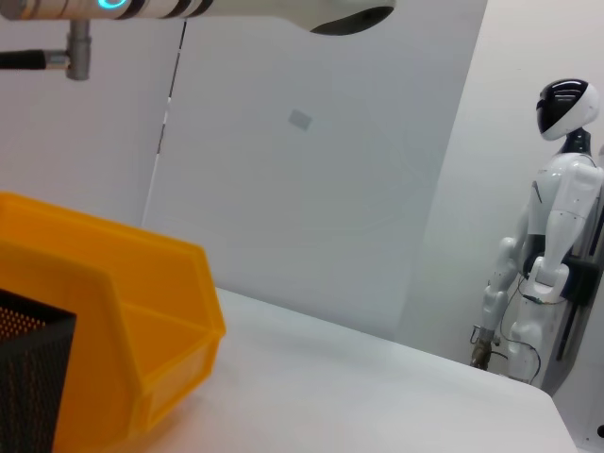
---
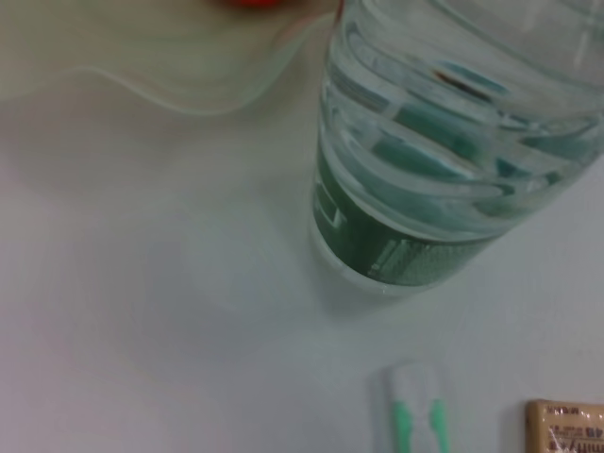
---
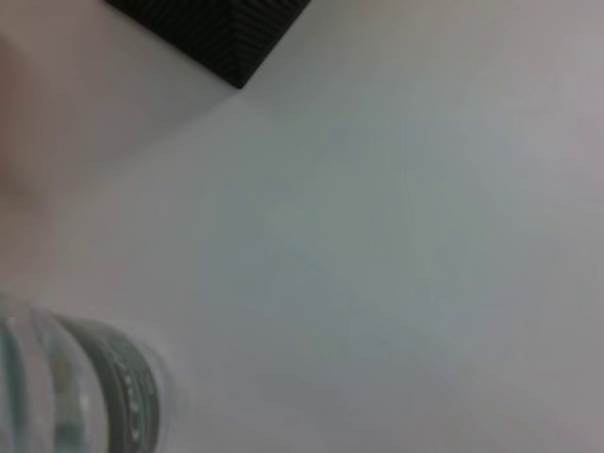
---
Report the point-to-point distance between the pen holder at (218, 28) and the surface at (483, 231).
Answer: 0.12 meters
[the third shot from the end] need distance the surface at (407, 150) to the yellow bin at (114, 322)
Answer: 0.53 meters
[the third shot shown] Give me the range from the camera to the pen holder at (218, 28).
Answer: 0.18 meters
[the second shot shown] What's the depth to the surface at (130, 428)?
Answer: 0.20 meters
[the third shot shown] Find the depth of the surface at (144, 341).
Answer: 0.20 meters
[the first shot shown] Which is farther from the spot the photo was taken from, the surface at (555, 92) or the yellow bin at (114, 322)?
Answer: the surface at (555, 92)
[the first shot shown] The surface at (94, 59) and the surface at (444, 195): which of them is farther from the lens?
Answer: the surface at (444, 195)
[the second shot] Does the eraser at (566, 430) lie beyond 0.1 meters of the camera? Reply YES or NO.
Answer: YES
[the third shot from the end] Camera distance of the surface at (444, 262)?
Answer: 2.36 meters
